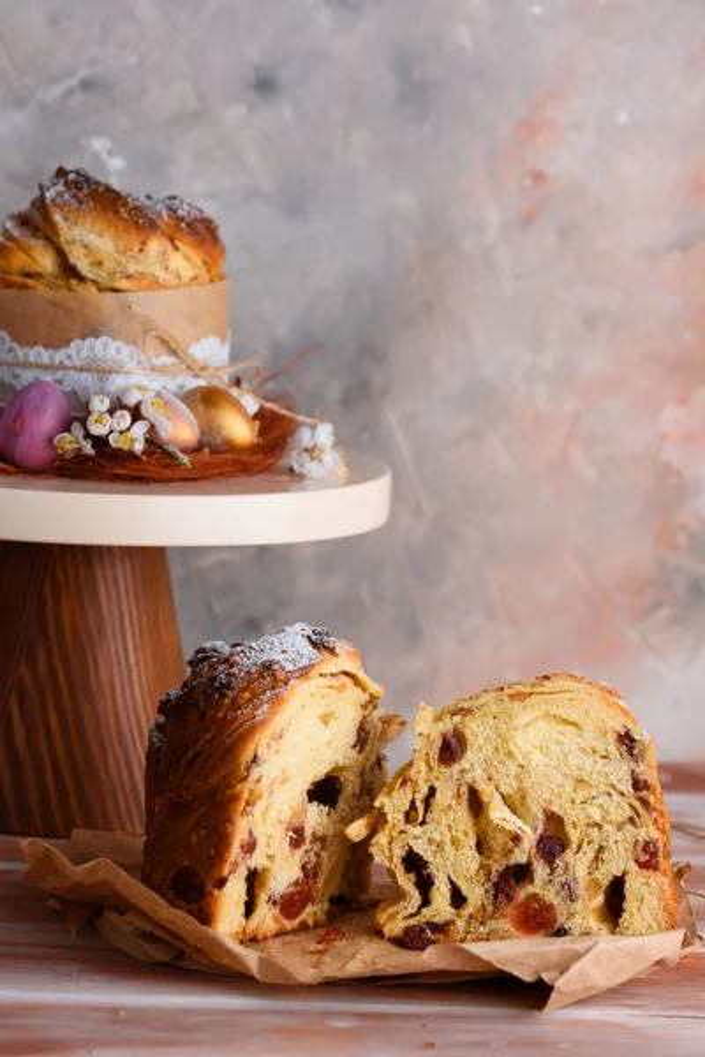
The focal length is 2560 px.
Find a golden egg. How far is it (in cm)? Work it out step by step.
Location: (221, 418)
Edge pixels: (189, 390), (251, 446)
Size in the image = sqrt((251 - 189)^2 + (446 - 390)^2) = 84 px
Actual size: about 3.8 cm
Distance from the camera = focal length * actual size / size in the image = 2560 * 3.8 / 84 = 115.8 cm
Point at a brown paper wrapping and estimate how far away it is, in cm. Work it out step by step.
Location: (330, 946)
Edge pixels: (29, 878), (690, 952)
Size in the image = sqrt((690 - 29)^2 + (952 - 878)^2) = 665 px
Actual size: about 25.4 cm
Distance from the camera = focal length * actual size / size in the image = 2560 * 25.4 / 665 = 97.8 cm
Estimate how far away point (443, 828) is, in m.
0.989
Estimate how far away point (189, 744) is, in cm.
100.3
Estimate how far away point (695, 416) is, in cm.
142.2
